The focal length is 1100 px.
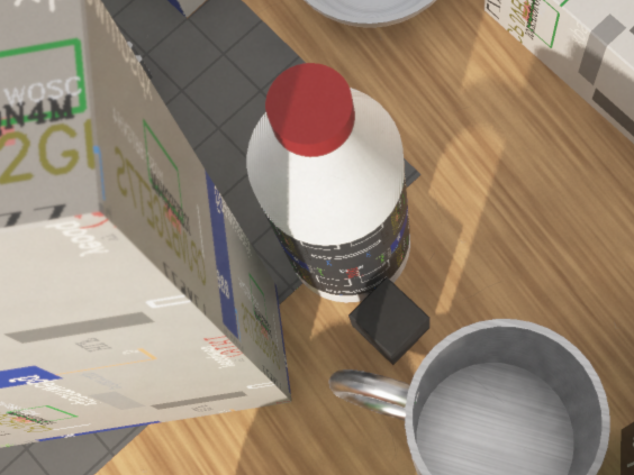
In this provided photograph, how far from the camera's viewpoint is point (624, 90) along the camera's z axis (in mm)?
513

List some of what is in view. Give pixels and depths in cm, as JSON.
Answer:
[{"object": "bottle", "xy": [332, 182], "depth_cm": 40.2}, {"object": "mug", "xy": [496, 418], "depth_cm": 51.7}, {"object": "block", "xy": [389, 320], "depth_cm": 51.0}]

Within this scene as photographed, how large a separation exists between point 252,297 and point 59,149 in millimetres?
219

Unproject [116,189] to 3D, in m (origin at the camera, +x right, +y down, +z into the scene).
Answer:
(-0.045, -0.011, 0.246)

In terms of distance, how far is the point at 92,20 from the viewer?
250 mm

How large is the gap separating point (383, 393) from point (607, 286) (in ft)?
0.48

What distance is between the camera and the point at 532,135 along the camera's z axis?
21.92 inches

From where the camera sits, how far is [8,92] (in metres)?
0.24

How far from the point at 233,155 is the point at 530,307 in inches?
6.64

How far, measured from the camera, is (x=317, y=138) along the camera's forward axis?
37.4 cm

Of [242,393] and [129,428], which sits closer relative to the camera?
[242,393]

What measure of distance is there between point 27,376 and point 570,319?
0.875 ft

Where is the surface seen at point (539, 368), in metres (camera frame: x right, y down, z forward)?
(0.101, 0.060, 0.503)

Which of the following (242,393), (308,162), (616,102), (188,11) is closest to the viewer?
(308,162)

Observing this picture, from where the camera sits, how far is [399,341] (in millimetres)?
507

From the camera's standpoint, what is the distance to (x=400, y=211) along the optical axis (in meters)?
0.46

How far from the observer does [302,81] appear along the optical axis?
0.38 m
